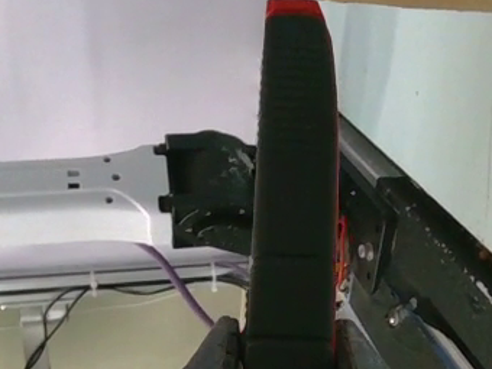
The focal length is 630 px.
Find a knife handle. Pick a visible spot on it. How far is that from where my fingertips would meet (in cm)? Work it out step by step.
Where the fingertips would meet: pixel (288, 329), depth ≈ 14.9 cm
Knife handle: pixel (293, 167), depth ≈ 12.3 cm
Forward = object depth - fingertip depth = 12.3 - 14.9 = -2.6 cm
Right of the fingertips ≈ 0.1 cm
Down from the fingertips ≈ -3.5 cm
Total distance = √(forward² + right² + down²) = √((-2.6)² + 0.1² + (-3.5)²) = 4.4 cm
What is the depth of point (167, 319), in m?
0.893
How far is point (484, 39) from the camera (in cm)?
32.9
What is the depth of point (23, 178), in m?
0.437
